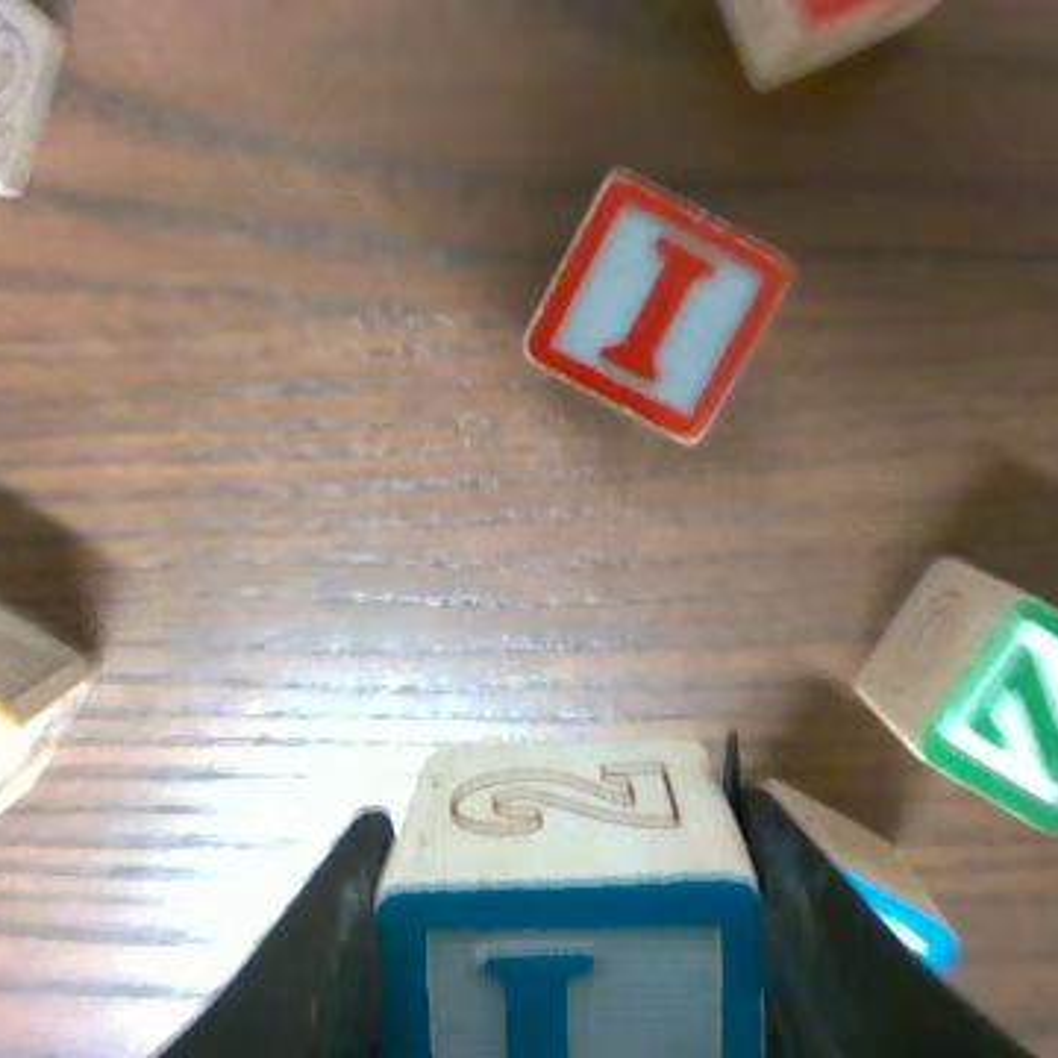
Could a parallel gripper set to 0.013 m close around the red-lettered cube seen at (x=668, y=289)?
Answer:
No
